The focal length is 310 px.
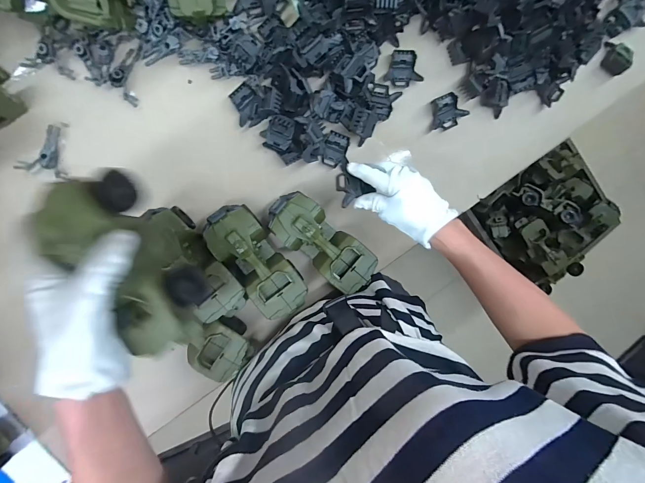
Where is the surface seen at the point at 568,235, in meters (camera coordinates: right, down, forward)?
(0.803, -0.020, 1.005)

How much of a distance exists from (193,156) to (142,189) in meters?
0.095

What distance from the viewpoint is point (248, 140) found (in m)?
0.511

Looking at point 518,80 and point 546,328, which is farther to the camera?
point 518,80

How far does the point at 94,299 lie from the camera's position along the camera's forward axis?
26.1 cm

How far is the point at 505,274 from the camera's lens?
0.366m

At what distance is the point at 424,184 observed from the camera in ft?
1.382

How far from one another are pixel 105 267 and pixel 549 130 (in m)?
0.716

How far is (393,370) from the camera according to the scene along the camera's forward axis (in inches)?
9.77

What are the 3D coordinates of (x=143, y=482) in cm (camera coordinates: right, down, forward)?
(-17.1, 23.0, 29.4)

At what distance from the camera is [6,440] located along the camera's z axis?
0.465 meters

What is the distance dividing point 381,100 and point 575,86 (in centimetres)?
38.8

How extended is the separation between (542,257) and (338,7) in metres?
0.868

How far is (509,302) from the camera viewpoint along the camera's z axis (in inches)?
14.30

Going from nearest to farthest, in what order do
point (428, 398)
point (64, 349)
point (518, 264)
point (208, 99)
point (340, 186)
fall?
1. point (428, 398)
2. point (64, 349)
3. point (340, 186)
4. point (208, 99)
5. point (518, 264)

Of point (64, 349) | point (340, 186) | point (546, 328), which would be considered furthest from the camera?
point (340, 186)

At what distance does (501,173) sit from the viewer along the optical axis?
21.84 inches

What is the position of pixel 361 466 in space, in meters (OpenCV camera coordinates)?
(0.024, 0.139, 0.190)

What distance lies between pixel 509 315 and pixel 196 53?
570mm

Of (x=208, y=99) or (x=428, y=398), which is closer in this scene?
(x=428, y=398)

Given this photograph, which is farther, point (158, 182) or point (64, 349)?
point (158, 182)

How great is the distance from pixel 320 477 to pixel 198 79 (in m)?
0.539

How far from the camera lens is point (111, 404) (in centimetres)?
28.3
